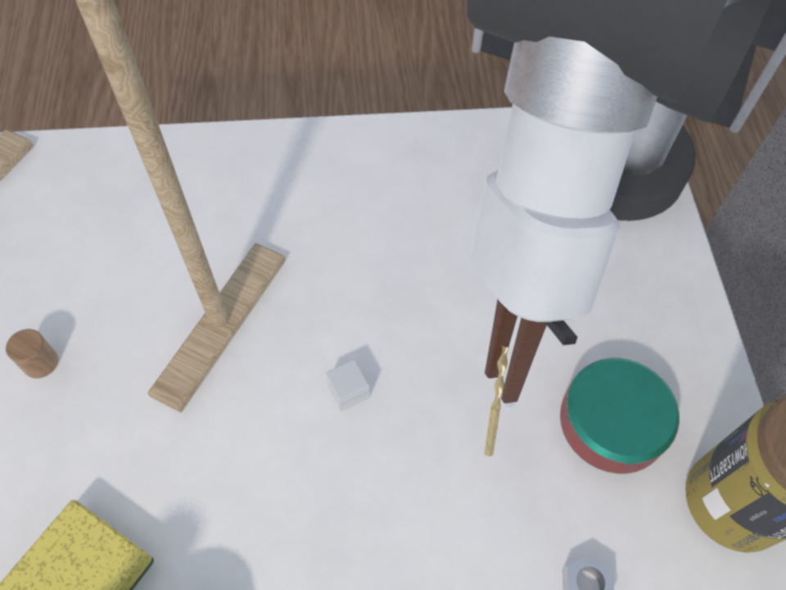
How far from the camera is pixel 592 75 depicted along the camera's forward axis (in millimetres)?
353

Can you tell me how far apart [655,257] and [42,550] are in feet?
1.786

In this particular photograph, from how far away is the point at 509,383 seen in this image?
18.84 inches

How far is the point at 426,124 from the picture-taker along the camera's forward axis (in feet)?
2.484

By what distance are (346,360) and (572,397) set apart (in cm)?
18.3

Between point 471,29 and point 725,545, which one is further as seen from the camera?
point 471,29

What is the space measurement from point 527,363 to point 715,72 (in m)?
0.263

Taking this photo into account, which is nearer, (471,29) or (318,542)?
(318,542)

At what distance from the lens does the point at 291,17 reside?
177.2 centimetres

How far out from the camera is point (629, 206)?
0.680 m

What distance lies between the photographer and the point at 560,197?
1.286ft

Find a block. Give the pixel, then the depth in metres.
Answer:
[347,384], 0.591 metres

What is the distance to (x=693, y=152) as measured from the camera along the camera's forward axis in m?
0.703

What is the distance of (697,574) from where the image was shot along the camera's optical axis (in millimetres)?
551

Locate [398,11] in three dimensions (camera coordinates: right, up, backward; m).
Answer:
(0.012, 0.665, -1.789)

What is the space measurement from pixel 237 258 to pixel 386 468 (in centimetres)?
23.0

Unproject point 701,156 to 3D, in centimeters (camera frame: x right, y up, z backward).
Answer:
(64.1, 28.7, -158.8)

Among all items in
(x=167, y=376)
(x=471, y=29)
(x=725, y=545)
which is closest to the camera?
(x=725, y=545)
